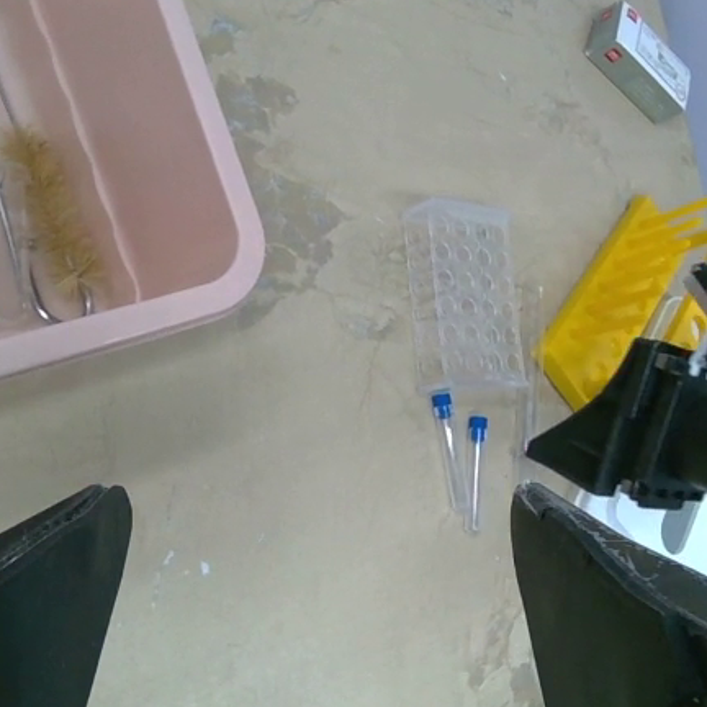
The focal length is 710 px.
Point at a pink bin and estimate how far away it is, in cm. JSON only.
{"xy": [95, 48], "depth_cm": 31.8}
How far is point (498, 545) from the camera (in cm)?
51.4
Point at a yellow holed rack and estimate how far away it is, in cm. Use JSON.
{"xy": [616, 308], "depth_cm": 59.9}
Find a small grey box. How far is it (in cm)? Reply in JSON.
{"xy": [630, 54], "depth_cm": 65.5}
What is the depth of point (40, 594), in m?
0.105
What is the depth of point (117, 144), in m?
0.330
